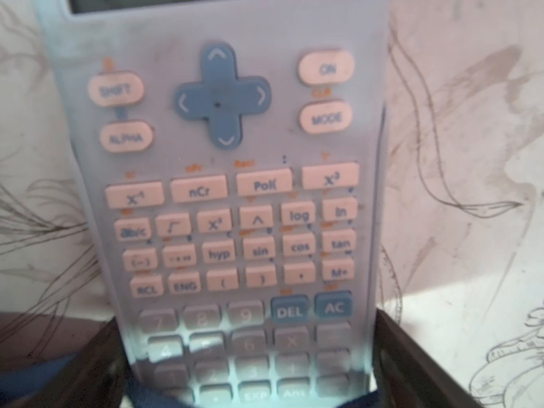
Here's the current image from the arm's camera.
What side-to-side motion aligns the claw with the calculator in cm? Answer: That's 0.6 centimetres left.
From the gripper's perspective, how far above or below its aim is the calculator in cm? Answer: Estimate: 8.4 centimetres up.
